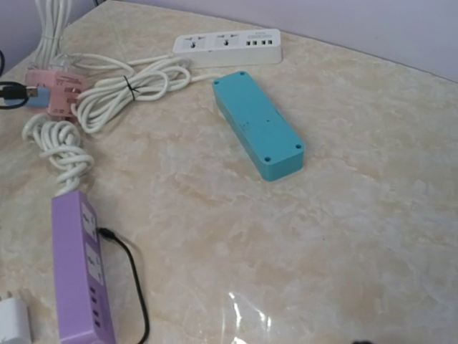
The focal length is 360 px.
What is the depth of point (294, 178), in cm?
38.7
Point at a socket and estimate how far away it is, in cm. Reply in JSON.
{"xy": [81, 295], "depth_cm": 28.3}
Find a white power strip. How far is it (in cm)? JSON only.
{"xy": [252, 46], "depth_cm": 50.1}
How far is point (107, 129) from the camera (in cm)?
47.7
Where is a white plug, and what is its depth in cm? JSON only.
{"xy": [15, 330], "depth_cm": 29.2}
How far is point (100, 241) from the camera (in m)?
0.37
